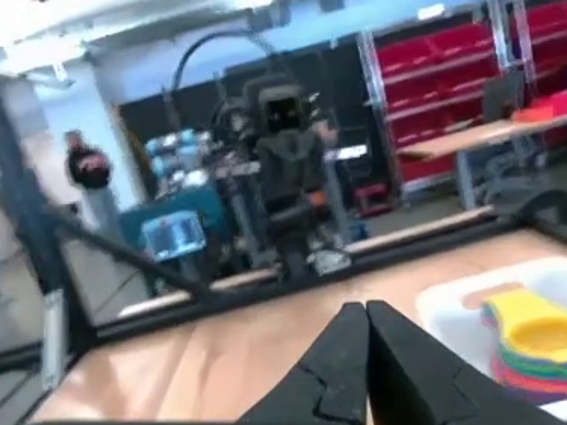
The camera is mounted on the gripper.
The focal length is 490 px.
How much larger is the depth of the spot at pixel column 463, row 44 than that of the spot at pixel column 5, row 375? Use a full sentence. The range offset of the spot at pixel column 463, row 44 beyond the spot at pixel column 5, row 375 is 3.15 metres.
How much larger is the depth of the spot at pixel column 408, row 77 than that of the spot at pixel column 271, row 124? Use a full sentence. The range offset of the spot at pixel column 408, row 77 beyond the spot at pixel column 271, row 124 is 3.37 metres.
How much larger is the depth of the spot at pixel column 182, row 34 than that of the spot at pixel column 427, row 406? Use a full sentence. The range offset of the spot at pixel column 182, row 34 beyond the spot at pixel column 427, row 406 is 4.24 metres.
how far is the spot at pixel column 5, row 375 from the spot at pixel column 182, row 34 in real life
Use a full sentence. Between the spot at pixel column 182, row 34 and the spot at pixel column 5, row 375, the distance is 3.96 metres.
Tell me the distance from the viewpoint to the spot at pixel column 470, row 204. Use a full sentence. The spot at pixel column 470, row 204 has a depth from the camera of 3.26 metres.
